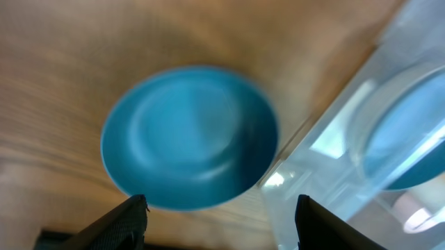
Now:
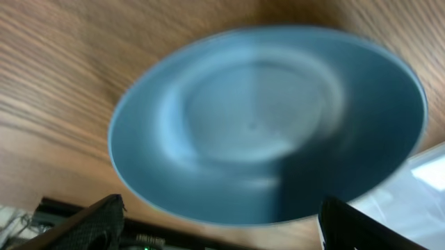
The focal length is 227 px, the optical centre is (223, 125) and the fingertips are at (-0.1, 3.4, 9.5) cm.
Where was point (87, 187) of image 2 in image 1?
[83, 209]
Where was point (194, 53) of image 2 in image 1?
[142, 89]
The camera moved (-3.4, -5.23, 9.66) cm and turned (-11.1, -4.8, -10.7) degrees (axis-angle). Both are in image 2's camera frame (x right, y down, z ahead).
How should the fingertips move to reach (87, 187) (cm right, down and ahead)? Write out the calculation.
In image 1: (83, 209)
Lens distortion: small
With the camera's turn undone = (83, 209) rotated by (11.1, 4.8, 10.7) degrees = (105, 136)
Parallax in y = 136 - 187 = -51 px
Pixels from centre = 136 - 125 = 11 px
Depth = (focal length * move down - pixels from centre * move ahead) / parallax = (227 * (-5.23) - 11 * 9.66) / (-51) = (-1187.21 - 106.26) / (-51) = -1293.47 / (-51) = 25.4 cm
Right of the camera ≈ -15.5 cm
Down from the camera ≈ 7.0 cm
Offset = (right, down, depth) - fingertips = (-15.5, 7.0, 25.4) - (-0.1, 3.4, 9.5) = (-15.4, 3.6, 15.9) cm
Between the fingers? no
